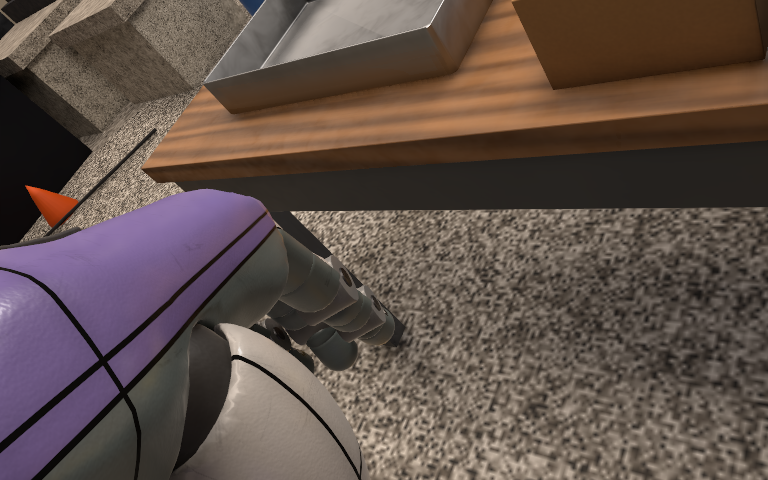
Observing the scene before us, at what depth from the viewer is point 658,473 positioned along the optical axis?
1.220 m

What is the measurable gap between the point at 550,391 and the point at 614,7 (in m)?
1.041

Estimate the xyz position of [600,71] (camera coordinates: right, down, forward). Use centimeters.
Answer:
(24.2, -18.8, 68.2)

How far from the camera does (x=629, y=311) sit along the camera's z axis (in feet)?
4.805

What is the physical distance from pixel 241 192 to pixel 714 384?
41.58 inches

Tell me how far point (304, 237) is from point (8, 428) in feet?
4.795

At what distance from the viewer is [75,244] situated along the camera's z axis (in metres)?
0.085

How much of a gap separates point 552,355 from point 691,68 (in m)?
0.992

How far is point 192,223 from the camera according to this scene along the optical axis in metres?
0.106

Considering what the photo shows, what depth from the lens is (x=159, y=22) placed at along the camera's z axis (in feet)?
13.046

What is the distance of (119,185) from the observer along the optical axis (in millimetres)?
3842

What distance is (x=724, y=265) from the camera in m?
1.407

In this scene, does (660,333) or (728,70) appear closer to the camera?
(728,70)

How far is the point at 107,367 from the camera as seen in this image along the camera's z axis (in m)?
0.068

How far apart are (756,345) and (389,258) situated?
1097 millimetres

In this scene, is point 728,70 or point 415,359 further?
point 415,359

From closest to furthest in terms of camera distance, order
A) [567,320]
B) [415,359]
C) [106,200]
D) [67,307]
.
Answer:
[67,307], [567,320], [415,359], [106,200]

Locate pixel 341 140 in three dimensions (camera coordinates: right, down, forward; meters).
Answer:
(-0.065, -0.152, 0.934)

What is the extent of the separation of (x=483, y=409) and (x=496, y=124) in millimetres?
954

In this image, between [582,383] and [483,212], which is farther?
[483,212]

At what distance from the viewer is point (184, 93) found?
13.940 ft

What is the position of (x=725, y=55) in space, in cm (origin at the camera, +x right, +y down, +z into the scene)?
(33.8, -18.2, 60.3)

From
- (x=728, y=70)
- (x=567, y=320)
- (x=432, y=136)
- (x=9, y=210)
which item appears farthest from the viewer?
(x=9, y=210)
